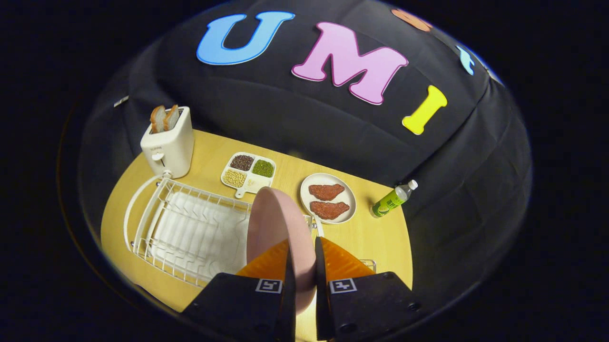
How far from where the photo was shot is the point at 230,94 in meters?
0.421

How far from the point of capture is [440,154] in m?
0.659

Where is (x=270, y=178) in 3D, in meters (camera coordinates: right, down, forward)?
(-0.115, 0.003, 0.470)

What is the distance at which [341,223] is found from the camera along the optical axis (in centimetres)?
45.6

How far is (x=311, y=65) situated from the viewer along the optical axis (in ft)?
1.201

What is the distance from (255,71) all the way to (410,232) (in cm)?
124.3

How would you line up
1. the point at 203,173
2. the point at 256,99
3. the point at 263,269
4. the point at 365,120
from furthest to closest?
the point at 365,120 → the point at 256,99 → the point at 203,173 → the point at 263,269

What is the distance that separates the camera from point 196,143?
18.65 inches

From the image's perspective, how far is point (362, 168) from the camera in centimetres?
77.4

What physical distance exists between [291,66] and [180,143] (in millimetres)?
415

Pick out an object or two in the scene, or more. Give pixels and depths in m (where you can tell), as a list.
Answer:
- yellow table (380, 237): 0.463 m
- pink plate (276, 223)
- green bottle (392, 199): 0.444 m
- white dish rack (190, 228): 0.276 m

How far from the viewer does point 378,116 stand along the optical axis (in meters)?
0.526

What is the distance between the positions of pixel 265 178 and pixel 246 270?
0.400m

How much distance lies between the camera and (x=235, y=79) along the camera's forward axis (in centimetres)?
37.6

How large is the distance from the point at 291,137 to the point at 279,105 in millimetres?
166

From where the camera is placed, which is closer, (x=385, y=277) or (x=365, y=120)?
(x=385, y=277)

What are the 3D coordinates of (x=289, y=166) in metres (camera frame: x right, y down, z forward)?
(-0.069, -0.045, 0.550)

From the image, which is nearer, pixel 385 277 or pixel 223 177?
pixel 385 277
